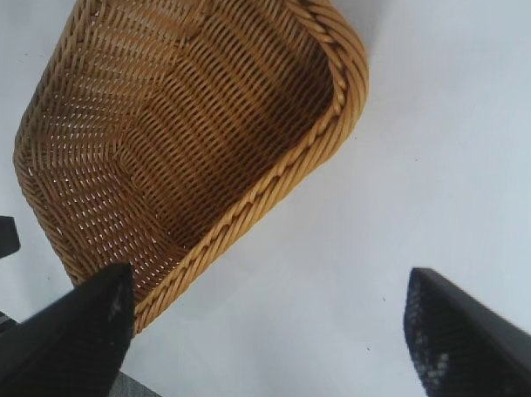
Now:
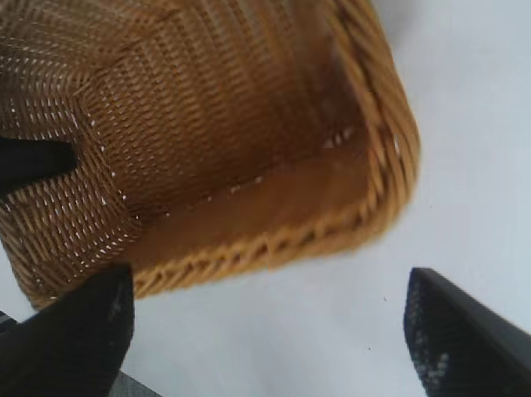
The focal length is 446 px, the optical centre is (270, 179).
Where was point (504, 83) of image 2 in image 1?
[500, 84]
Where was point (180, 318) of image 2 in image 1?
[180, 319]
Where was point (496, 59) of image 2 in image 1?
[493, 61]
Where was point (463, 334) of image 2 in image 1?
on the gripper
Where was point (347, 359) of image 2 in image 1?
[347, 359]
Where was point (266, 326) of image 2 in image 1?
[266, 326]
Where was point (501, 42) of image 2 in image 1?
[498, 44]
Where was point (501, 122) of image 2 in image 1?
[498, 123]
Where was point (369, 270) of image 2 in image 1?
[368, 270]
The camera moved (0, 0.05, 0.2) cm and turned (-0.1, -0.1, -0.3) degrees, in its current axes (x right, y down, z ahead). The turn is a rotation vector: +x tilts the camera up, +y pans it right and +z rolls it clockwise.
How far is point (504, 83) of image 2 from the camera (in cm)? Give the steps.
Same point in image 1: (500, 84)
Lens distortion: small
Without the rotation = (500, 84) rotated by (0.1, 0.1, 0.3) degrees = (502, 84)
Parallax in x = 502 − 504 = -2 px, too small to triangulate
Estimated depth ≈ 23.0 cm
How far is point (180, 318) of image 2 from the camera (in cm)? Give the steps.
Same point in image 1: (180, 319)
Lens distortion: small
Without the rotation = (180, 319) rotated by (0.1, 0.1, 0.3) degrees = (180, 318)
Parallax in x = 180 − 180 = 0 px, too small to triangulate
Estimated depth ≈ 37.8 cm
